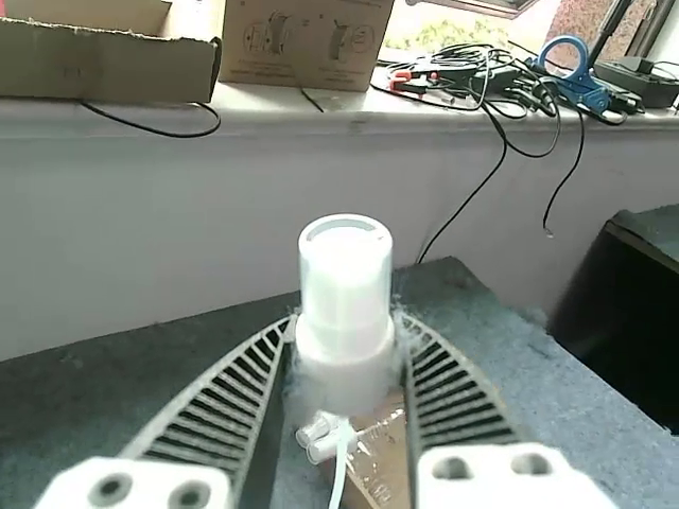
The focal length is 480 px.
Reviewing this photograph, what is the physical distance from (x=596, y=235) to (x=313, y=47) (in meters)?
0.89

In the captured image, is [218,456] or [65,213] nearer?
[218,456]

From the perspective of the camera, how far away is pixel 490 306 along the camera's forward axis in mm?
723

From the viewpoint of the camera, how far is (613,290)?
1174mm

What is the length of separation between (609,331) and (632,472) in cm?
77.7

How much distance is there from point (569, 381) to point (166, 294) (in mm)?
509

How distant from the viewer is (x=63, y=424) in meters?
0.44

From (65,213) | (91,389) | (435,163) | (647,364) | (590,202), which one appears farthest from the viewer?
(647,364)

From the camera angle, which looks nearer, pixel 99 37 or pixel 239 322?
pixel 99 37

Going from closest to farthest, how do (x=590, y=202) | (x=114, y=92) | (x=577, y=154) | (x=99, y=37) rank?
(x=99, y=37)
(x=114, y=92)
(x=577, y=154)
(x=590, y=202)

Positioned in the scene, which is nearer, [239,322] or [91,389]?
[91,389]

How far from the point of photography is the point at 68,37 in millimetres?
327

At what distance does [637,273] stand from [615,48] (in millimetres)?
505

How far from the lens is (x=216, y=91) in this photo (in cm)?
45.6

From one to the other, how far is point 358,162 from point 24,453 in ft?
1.45

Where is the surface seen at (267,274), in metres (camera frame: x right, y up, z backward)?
(-0.091, -0.024, -0.604)

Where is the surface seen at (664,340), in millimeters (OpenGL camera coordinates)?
(734, -195, -1085)

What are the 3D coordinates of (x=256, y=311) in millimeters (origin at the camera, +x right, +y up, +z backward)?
(-108, -73, -617)

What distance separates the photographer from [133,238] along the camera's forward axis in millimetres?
473

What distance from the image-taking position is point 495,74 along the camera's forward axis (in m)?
0.66

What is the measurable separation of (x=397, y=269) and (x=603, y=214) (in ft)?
1.93

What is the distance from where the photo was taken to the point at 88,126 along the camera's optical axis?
37.9 centimetres

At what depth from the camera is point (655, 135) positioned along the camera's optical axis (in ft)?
3.24
